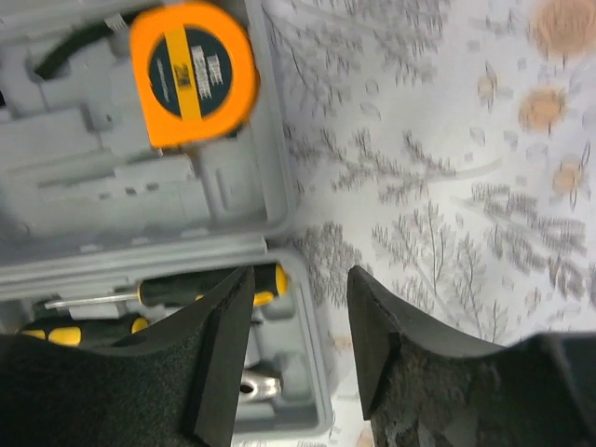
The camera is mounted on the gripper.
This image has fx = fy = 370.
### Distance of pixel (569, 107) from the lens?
18 cm

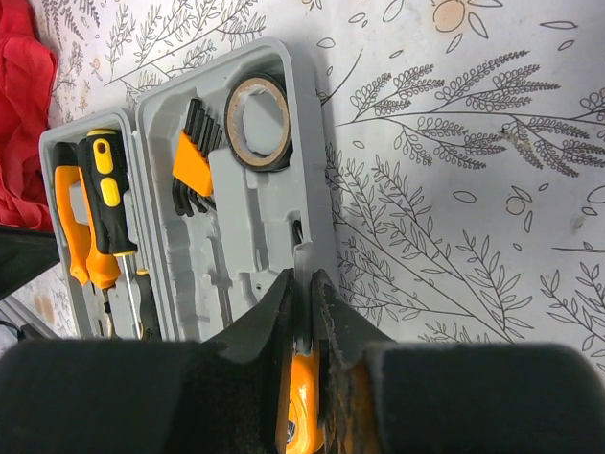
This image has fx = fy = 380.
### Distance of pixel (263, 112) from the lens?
17 cm

